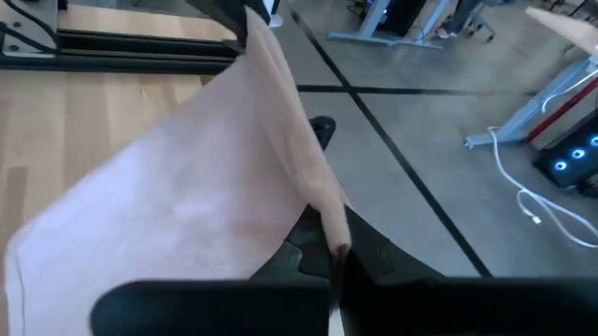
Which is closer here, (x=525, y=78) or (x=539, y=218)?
(x=539, y=218)

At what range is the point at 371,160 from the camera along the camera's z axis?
166.6 cm

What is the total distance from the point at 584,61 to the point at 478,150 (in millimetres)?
733

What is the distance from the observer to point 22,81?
372 mm

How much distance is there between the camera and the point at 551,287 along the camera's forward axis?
34 millimetres

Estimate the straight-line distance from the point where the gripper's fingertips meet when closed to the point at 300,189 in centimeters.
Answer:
1.4

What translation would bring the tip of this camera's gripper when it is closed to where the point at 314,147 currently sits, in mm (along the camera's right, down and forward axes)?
(-4, -27, 8)

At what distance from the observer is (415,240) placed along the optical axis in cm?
139.2

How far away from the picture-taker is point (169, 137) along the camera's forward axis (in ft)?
0.558

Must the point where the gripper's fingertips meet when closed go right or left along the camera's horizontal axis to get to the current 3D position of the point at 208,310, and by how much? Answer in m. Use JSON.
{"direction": "left", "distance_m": 0.020}

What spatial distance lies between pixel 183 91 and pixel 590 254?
2344 mm

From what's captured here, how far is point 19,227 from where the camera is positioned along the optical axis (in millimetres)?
267

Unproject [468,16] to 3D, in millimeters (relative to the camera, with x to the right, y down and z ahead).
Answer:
(1840, -1632, 3203)

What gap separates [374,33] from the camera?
108.95 inches

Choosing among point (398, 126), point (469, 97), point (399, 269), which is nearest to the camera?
point (399, 269)

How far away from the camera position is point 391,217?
4.721ft

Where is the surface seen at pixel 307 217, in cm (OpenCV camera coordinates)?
(0.3, 1.4, 8.9)

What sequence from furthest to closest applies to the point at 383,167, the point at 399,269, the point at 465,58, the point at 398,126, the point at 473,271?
the point at 465,58 → the point at 398,126 → the point at 383,167 → the point at 473,271 → the point at 399,269

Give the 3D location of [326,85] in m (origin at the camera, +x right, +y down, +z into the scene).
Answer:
(0.198, -0.557, 2.023)

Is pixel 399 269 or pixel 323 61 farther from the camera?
pixel 323 61

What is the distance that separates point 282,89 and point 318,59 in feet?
7.312

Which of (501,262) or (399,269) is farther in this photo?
(501,262)

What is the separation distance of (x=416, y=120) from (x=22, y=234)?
215.3 cm

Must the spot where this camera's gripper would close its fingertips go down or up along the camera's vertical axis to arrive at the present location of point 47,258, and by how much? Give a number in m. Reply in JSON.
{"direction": "down", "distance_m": 0.052}

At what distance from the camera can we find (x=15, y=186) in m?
0.290

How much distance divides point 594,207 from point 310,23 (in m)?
2.533

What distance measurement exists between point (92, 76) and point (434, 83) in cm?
269.0
